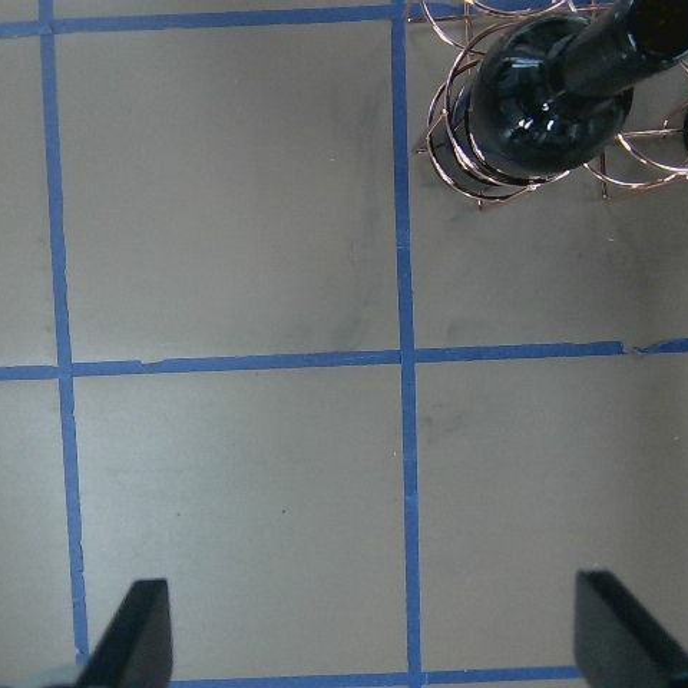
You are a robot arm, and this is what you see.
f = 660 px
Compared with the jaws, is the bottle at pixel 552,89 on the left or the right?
right
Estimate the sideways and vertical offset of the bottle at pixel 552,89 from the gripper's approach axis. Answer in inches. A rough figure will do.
right: 3, up: 6
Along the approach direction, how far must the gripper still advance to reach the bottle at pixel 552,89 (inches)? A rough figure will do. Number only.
5
